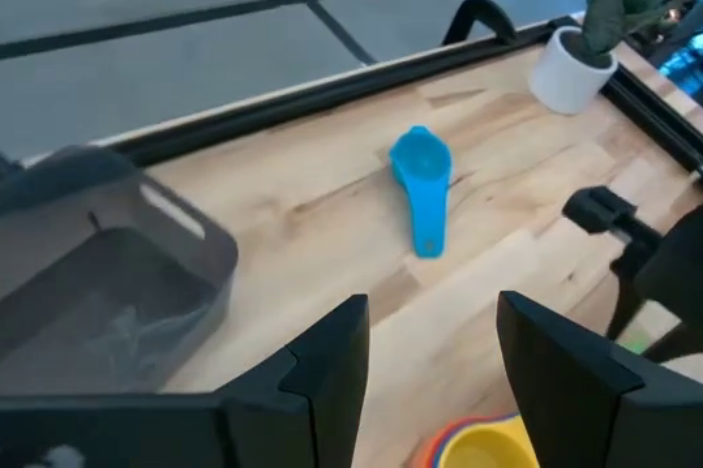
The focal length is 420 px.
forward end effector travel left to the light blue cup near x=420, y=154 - 34.8 cm
